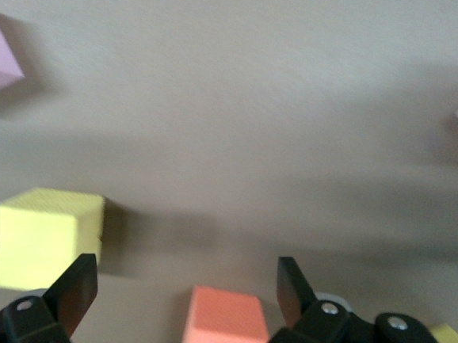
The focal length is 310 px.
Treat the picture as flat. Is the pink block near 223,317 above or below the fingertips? Below.
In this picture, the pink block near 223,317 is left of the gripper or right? Right.
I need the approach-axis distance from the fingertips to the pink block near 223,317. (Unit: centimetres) Approximately 7.6 cm.
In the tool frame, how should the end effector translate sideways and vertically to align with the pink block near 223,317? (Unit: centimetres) Right 2.3 cm and down 7.4 cm.
